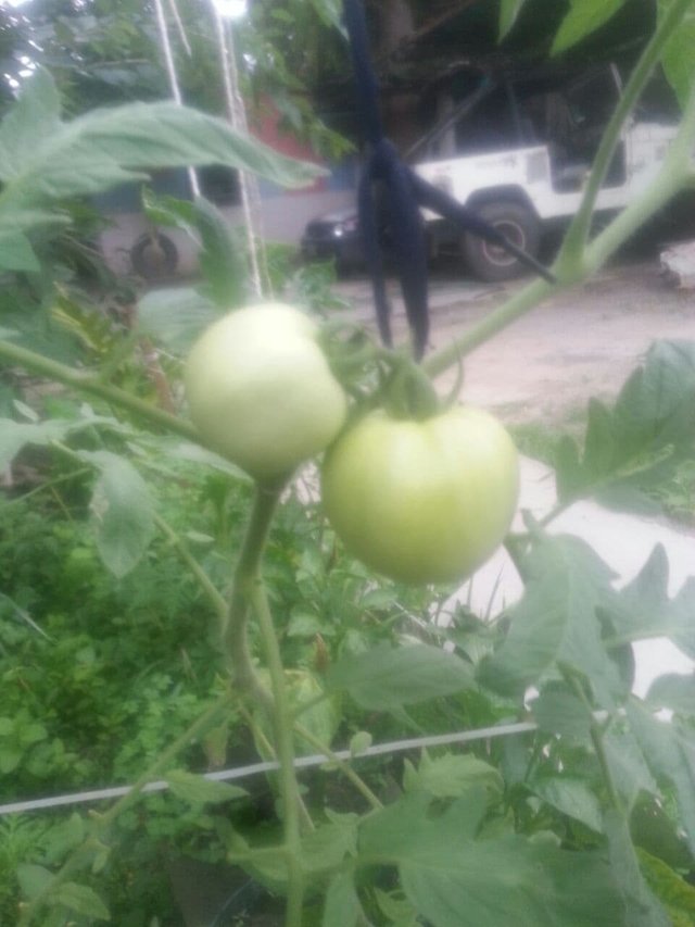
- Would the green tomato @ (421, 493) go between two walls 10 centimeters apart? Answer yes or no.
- yes
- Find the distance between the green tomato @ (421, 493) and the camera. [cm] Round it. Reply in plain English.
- The green tomato @ (421, 493) appears at a camera distance of 39 centimeters.
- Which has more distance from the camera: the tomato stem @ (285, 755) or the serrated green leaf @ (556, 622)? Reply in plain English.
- Of the serrated green leaf @ (556, 622) and the tomato stem @ (285, 755), the one with the larger depth is the tomato stem.
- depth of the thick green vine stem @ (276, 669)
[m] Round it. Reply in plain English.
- The estimated depth of the thick green vine stem @ (276, 669) from the camera is 0.54 meters.
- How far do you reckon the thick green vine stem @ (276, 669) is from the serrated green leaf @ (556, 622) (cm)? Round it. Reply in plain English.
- Measured in 3D, the distance from the thick green vine stem @ (276, 669) to the serrated green leaf @ (556, 622) is 15 centimeters.
